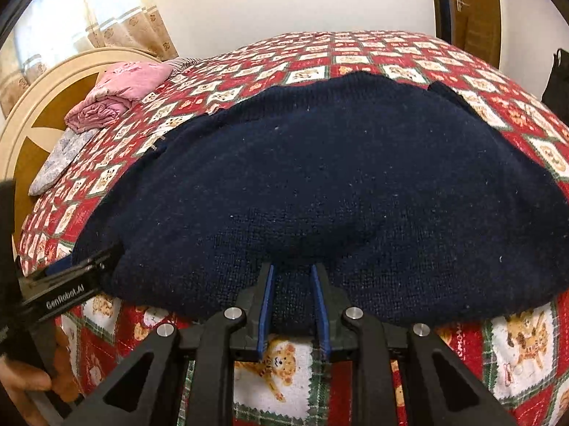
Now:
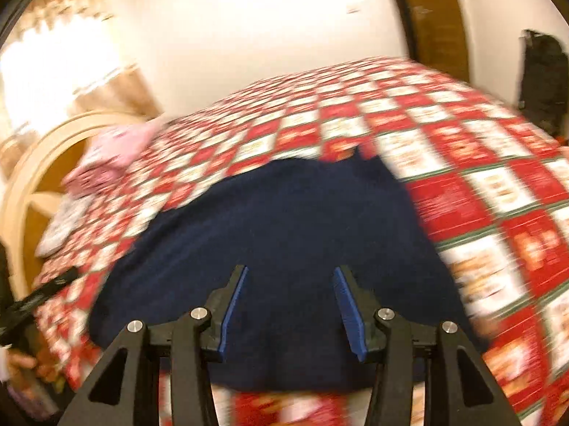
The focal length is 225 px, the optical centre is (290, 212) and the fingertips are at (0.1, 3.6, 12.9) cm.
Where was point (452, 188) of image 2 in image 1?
[518, 143]
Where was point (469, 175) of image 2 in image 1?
[528, 139]
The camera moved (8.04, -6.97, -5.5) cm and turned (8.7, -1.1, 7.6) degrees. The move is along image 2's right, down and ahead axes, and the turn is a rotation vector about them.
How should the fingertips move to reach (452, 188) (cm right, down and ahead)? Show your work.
Match in image 1: (518, 143)
Lens distortion: too large to triangulate
Depth by eye: about 22.0 cm
Right of the camera: about 19.7 cm
Down from the camera: about -3.0 cm
Offset = (right, down, depth) - fingertips = (19.7, -3.0, 22.0) - (0.1, 3.6, 12.9) = (19.6, -6.6, 9.1) cm
If I closed now, would that point be between the fingertips? no
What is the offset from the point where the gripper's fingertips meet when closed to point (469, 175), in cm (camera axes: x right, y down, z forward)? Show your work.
Match in image 1: (528, 139)
Lens distortion: too large to triangulate
Depth by eye: about 22.1 cm
Right of the camera: about 23.4 cm
Down from the camera: about -4.9 cm
Offset = (right, down, depth) - fingertips = (23.4, -4.9, 22.1) - (0.1, 3.6, 12.9) = (23.3, -8.5, 9.2) cm
If I closed now, would that point be between the fingertips? no
